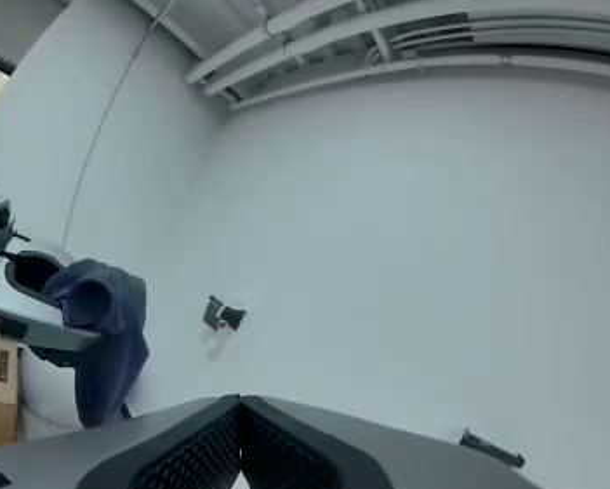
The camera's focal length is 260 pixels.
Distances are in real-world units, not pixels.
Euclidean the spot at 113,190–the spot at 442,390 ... 80.9 in
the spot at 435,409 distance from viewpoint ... 26.2 in
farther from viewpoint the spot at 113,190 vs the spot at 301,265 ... the spot at 113,190
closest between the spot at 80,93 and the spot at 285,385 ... the spot at 285,385
